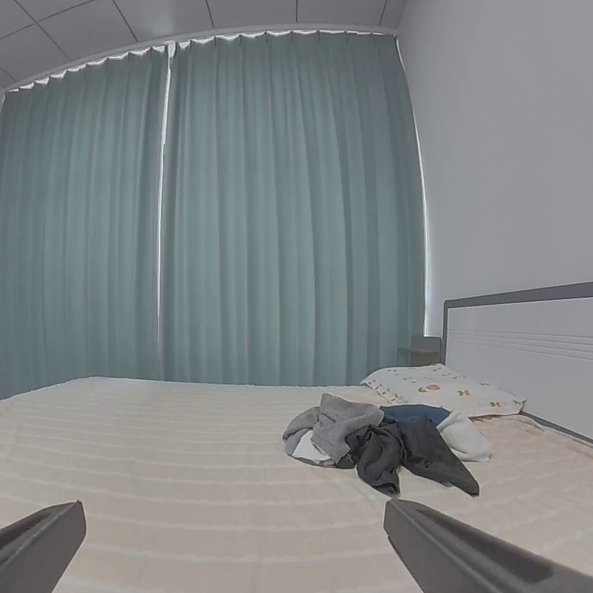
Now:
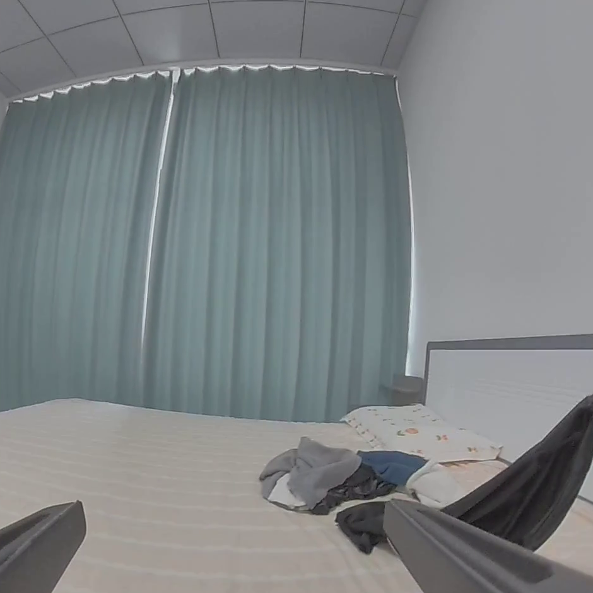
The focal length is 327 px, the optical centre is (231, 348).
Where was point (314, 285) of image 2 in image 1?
[326, 250]
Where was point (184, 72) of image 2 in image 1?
[179, 46]
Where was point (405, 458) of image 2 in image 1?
[428, 410]
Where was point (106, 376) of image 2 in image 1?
[125, 354]
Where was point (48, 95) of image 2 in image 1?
[43, 81]
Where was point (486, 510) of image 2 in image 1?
moved
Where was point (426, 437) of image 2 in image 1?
[447, 393]
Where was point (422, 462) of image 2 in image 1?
[446, 414]
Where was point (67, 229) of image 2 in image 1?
[75, 212]
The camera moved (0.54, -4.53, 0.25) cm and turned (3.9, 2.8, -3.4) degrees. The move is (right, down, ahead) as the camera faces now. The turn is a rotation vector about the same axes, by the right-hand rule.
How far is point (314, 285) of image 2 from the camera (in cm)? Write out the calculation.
In image 1: (326, 250)
Lens distortion: small
Corrected for the turn = (326, 250) rotated by (-3.9, -2.8, 3.4) degrees = (312, 280)
Parallax in y = 280 - 285 = -5 px, too small to triangulate
Depth ~ 197.5 cm
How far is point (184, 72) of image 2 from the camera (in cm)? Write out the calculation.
In image 1: (179, 46)
Lens distortion: too large to triangulate
Depth ~ 205.8 cm
